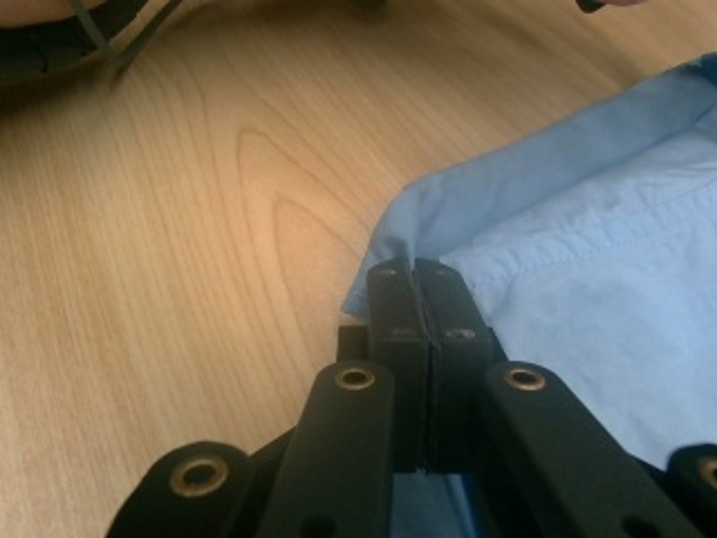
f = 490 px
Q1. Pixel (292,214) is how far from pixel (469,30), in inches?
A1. 4.5 inches

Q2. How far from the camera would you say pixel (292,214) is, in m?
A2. 0.141 meters

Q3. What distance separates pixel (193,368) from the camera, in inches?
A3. 4.6 inches

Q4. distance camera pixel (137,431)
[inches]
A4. 4.2 inches

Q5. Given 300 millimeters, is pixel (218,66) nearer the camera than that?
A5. Yes

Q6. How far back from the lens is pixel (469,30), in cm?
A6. 19.2 centimeters

